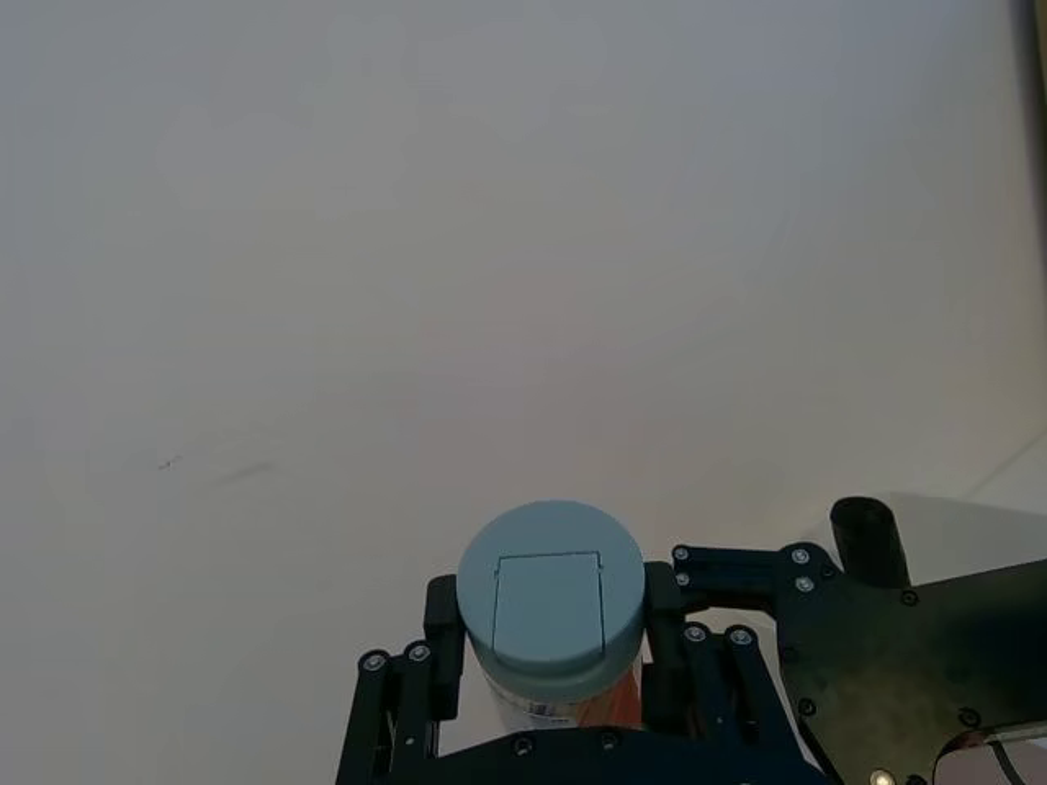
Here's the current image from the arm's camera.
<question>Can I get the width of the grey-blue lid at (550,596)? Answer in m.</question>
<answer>0.049m</answer>
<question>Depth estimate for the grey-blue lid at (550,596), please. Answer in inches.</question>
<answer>6.9in</answer>
